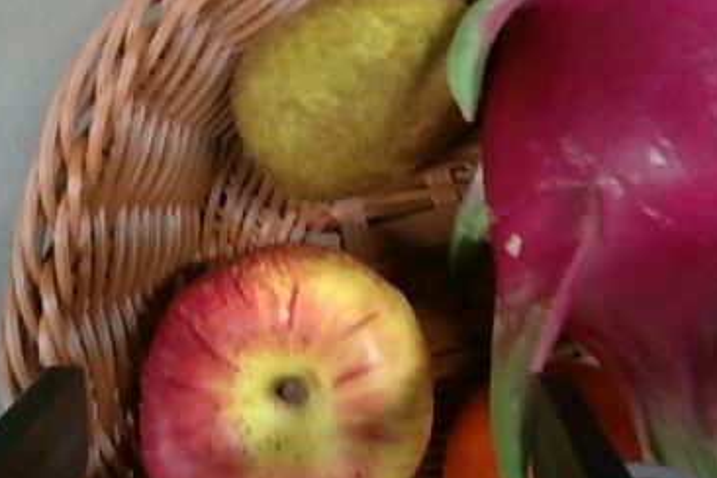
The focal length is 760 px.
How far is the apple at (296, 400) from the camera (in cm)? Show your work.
Actual size ≈ 6.5 cm
Edge pixels: (142, 400), (431, 400)
Apparent size = 431 − 142 = 289 px
Depth = focal length × actual size / apparent size = 760 × 6.5 / 289 = 17.1 cm
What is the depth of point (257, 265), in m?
0.18
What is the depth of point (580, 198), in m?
0.14
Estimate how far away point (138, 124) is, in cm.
18.3
